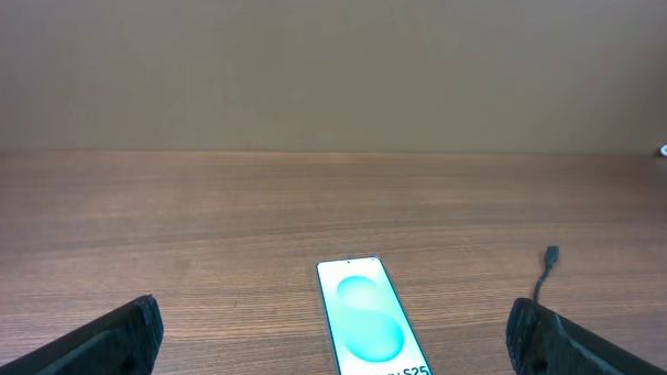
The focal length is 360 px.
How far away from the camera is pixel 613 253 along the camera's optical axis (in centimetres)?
41.9

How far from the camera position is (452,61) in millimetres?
581

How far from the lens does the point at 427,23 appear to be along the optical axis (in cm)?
54.8

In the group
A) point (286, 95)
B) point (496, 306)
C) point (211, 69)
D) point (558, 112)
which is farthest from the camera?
point (558, 112)

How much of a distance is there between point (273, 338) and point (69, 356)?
246 mm

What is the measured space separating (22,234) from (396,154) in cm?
52.9

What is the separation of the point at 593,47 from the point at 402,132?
0.357 m

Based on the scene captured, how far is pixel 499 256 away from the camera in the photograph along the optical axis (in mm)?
402

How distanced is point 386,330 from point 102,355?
0.838ft

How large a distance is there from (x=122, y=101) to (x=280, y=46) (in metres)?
0.254

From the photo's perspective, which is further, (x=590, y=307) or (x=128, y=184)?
(x=128, y=184)

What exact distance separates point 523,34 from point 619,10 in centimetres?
16.5

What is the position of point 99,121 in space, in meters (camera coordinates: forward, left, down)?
(0.556, 0.363, -0.103)

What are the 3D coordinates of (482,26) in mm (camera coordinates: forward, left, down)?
(560, -237, -255)

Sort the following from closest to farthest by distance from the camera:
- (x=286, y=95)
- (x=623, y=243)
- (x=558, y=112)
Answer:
(x=623, y=243), (x=286, y=95), (x=558, y=112)

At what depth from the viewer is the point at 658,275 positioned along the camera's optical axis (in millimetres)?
389

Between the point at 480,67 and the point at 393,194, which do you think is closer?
the point at 393,194

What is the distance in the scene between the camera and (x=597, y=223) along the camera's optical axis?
0.477 meters

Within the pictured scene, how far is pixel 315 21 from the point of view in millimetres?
525

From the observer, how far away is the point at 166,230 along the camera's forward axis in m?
0.410

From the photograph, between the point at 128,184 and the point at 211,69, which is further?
the point at 211,69

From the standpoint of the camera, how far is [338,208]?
1.545 ft

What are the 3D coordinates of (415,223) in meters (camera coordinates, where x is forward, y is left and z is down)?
(0.450, -0.104, 0.046)
